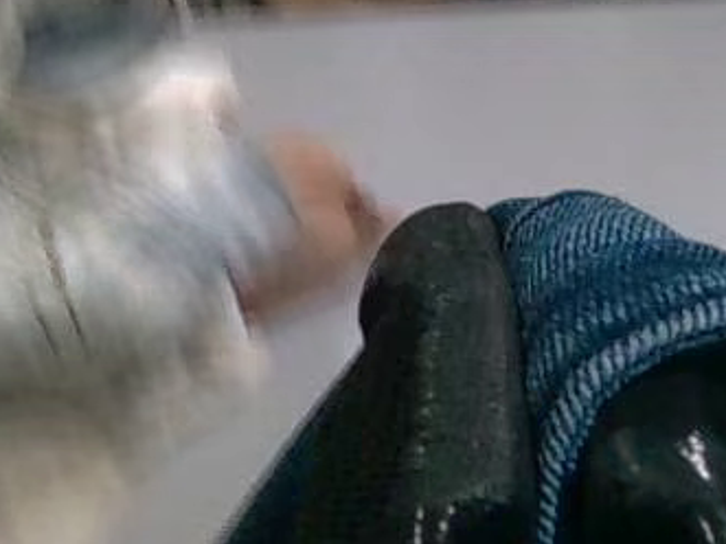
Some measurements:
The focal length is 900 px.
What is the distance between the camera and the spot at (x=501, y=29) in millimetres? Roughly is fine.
828

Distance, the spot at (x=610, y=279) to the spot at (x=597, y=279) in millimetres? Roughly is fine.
1

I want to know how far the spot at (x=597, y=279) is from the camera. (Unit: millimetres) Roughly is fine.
71

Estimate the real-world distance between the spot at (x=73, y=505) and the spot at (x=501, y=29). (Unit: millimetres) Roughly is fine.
694

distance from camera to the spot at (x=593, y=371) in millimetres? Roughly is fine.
62

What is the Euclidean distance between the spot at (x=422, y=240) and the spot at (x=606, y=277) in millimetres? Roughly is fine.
18

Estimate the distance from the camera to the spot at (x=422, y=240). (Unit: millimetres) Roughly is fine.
82

